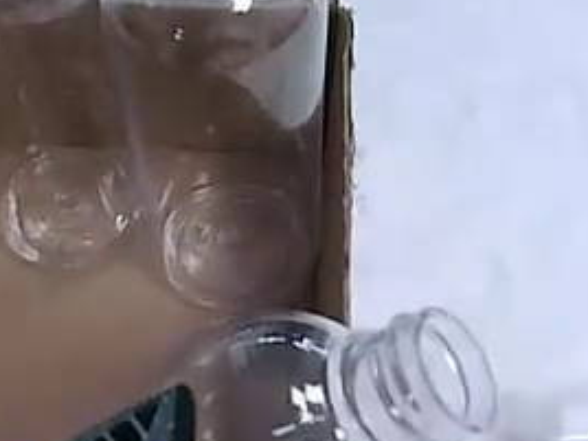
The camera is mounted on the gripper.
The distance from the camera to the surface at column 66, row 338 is 24 centimetres.
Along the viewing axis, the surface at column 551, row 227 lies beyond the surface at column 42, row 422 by 4 centimetres.
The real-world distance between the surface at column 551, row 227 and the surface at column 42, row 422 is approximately 14 centimetres.
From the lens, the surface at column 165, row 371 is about 24 centimetres away.
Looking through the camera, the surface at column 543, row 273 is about 25 centimetres away.
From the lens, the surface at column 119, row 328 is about 24 centimetres away.
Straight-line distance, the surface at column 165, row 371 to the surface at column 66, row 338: 3 centimetres.
